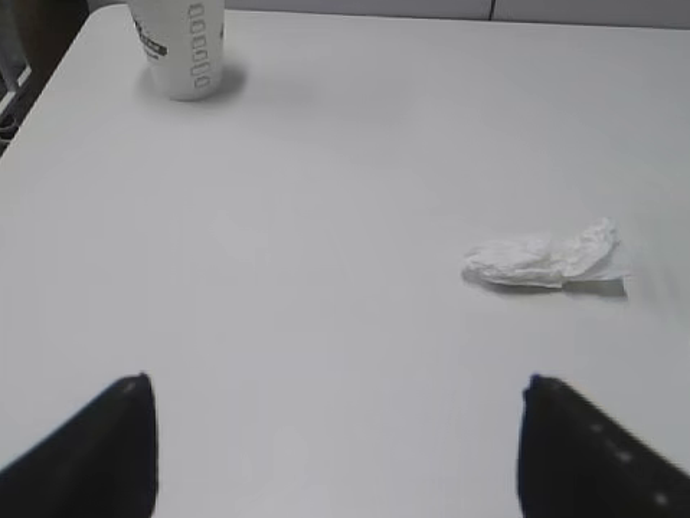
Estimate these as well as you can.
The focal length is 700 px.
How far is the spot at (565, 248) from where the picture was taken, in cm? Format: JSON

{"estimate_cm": 47.6}

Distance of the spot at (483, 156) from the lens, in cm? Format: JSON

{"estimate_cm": 56.0}

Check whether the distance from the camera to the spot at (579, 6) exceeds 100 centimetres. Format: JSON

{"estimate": false}

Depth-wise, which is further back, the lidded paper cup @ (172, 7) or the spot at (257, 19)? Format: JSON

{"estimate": "spot at (257, 19)"}

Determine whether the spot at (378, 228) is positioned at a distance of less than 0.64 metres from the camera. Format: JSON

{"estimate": true}

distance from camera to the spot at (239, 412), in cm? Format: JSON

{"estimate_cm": 39.4}

